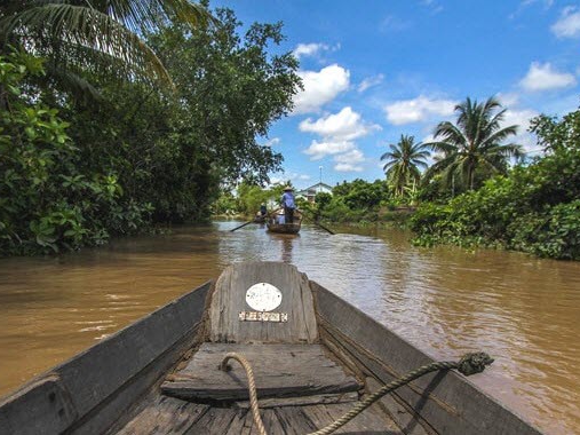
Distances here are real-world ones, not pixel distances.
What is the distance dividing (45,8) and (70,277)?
14.3ft

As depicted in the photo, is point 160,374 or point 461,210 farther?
point 461,210

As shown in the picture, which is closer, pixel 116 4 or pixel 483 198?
pixel 116 4

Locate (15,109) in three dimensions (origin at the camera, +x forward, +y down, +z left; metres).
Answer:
(6.29, -1.62, 4.13)

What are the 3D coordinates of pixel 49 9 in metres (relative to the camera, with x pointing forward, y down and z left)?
(6.71, -3.31, 3.84)

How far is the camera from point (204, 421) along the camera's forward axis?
1.83m

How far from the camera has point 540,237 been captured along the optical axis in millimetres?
10410

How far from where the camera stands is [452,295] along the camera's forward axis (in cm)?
589

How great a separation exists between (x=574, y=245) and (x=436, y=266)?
10.9ft

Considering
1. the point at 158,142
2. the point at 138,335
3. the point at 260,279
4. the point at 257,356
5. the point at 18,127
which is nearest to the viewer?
the point at 138,335

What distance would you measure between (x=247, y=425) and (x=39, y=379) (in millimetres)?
830

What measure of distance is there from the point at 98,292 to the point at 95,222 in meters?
5.25

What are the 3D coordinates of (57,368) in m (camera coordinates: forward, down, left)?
(1.54, 0.55, 0.85)

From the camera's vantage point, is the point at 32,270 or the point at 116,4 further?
the point at 116,4

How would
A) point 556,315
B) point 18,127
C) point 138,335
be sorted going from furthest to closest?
point 18,127 > point 556,315 > point 138,335

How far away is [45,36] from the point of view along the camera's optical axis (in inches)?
309

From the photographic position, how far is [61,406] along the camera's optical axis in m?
1.49

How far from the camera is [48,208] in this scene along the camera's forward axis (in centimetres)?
755

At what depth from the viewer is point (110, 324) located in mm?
3774

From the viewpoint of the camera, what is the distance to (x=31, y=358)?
292cm

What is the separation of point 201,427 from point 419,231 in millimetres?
15772

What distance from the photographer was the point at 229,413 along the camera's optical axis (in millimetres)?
1914

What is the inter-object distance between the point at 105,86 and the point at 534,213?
10.7m
